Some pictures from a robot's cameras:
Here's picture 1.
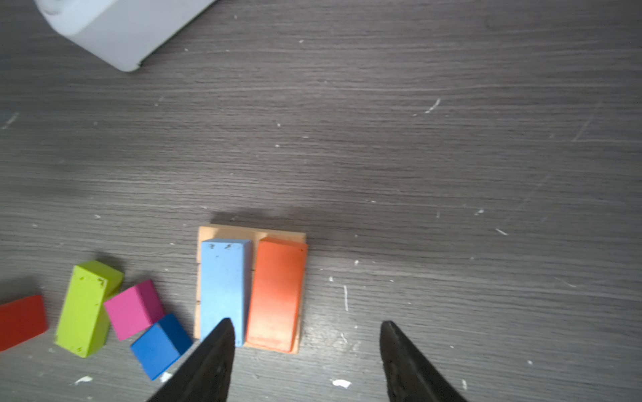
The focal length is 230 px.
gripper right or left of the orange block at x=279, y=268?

right

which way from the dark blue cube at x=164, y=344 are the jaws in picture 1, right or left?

right

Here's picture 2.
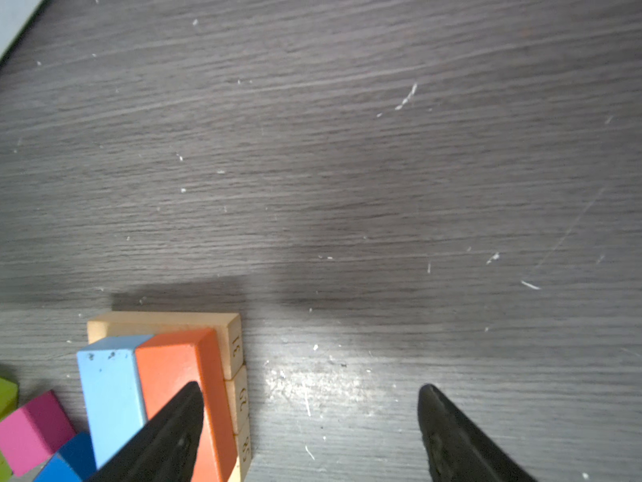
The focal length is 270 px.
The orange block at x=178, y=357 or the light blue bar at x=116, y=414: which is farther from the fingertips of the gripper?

the light blue bar

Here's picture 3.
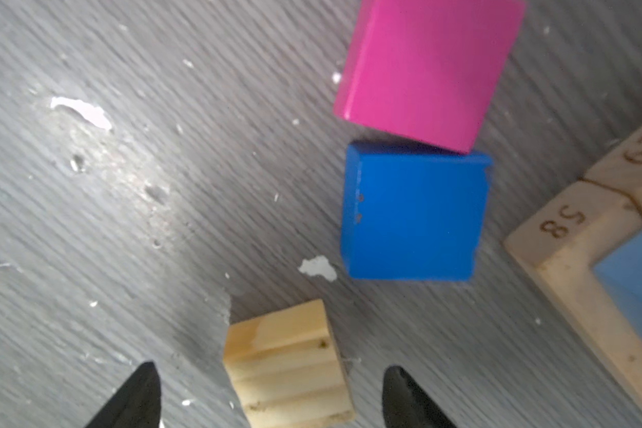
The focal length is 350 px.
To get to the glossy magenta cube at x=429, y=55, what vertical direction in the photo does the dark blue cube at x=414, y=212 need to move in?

up

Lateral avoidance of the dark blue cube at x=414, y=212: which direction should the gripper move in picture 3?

left

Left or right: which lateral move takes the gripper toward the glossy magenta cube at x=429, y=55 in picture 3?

right

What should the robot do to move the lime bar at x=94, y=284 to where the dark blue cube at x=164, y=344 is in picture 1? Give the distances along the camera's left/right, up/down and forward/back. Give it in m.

right 0.059 m, down 0.039 m, back 0.008 m

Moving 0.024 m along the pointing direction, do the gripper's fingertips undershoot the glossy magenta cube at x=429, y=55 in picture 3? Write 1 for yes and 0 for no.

0

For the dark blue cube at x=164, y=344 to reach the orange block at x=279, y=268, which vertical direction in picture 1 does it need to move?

up

